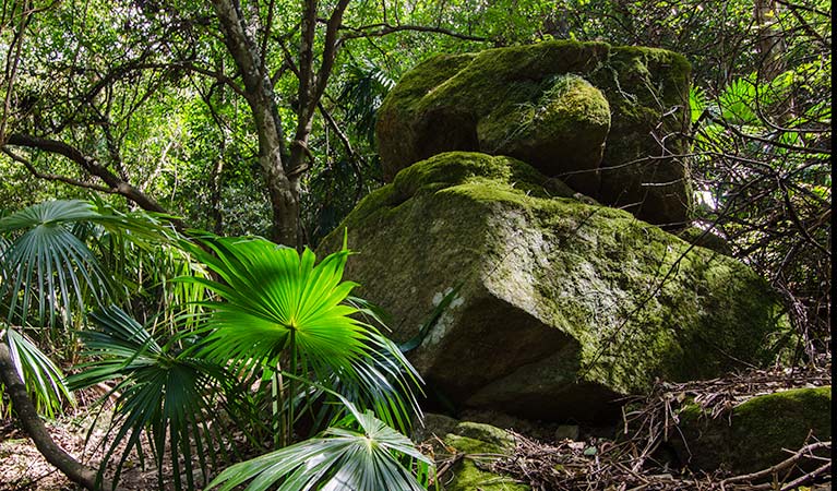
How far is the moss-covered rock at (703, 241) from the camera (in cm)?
414.1
